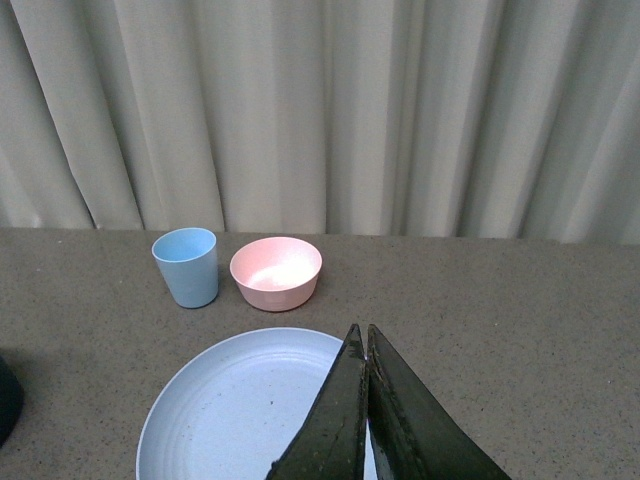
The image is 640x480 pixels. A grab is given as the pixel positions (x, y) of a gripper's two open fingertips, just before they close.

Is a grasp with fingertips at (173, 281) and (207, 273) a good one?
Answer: No

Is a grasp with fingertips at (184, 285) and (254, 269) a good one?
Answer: No

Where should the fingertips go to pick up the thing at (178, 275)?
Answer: [[154, 285], [225, 269]]

